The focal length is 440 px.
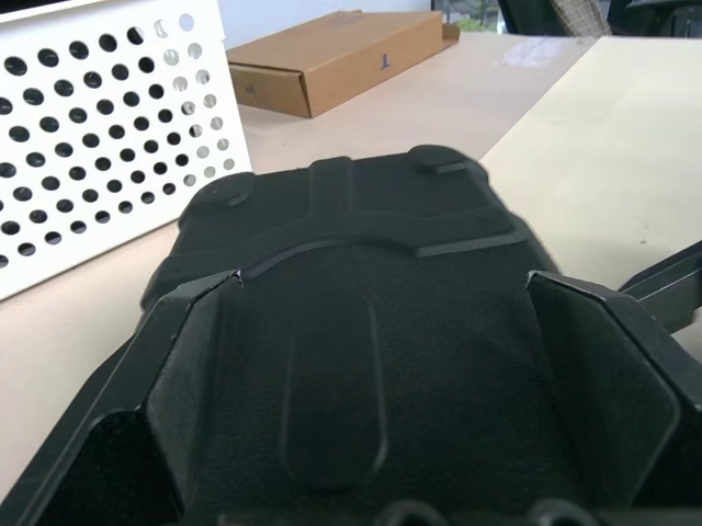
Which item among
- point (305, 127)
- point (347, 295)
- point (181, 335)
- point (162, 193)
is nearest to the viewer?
point (181, 335)

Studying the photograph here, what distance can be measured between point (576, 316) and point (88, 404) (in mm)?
84

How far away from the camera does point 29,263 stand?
0.24 metres

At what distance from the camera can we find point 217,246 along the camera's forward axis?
14.0 cm

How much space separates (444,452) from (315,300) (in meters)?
0.05

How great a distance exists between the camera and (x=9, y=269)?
0.23 m

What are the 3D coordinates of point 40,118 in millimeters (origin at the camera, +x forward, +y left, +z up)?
(214, 157, 75)

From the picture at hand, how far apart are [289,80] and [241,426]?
0.38 m

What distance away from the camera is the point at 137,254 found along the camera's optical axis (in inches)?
9.84

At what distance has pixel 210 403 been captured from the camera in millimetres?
85

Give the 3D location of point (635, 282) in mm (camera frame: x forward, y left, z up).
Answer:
(124, -83, -4)

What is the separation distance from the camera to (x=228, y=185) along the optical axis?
0.583 ft

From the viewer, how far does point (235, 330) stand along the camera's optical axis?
0.340ft

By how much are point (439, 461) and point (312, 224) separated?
85 mm

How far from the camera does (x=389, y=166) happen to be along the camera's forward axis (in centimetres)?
17.3

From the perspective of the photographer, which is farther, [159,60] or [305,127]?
[305,127]

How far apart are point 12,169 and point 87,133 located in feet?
0.13

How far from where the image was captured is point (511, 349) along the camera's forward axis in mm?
94

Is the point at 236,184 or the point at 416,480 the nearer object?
the point at 416,480

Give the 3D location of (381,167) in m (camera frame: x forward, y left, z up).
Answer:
(0.173, -0.012, 0.040)

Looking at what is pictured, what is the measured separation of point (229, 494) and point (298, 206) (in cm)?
10.1

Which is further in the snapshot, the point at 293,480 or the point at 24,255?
the point at 24,255

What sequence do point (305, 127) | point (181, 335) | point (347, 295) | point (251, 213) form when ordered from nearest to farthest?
point (181, 335) → point (347, 295) → point (251, 213) → point (305, 127)
